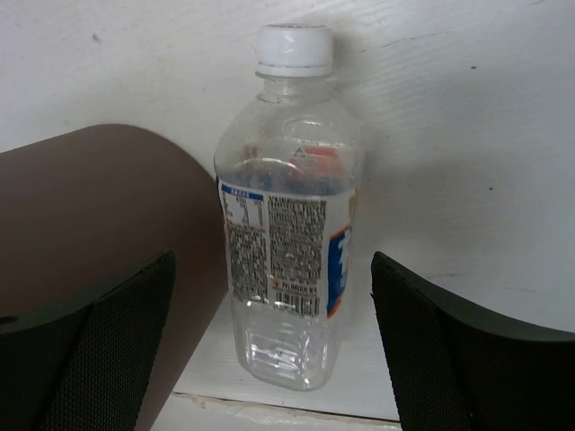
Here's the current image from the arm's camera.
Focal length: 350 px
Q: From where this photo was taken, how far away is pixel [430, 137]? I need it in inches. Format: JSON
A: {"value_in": 7}
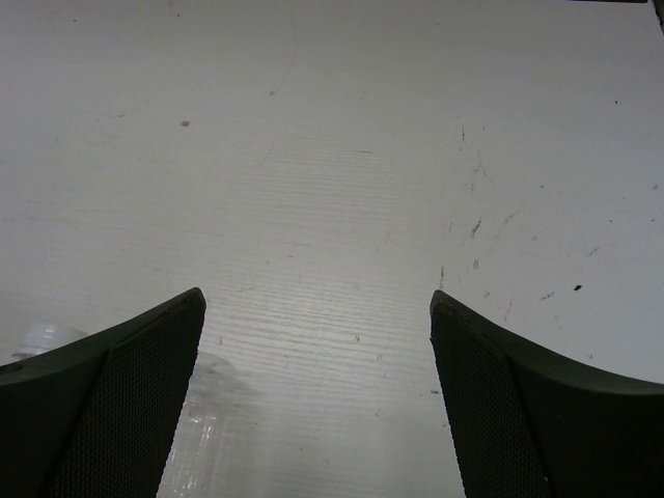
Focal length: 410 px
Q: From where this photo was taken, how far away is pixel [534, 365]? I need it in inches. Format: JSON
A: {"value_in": 3}
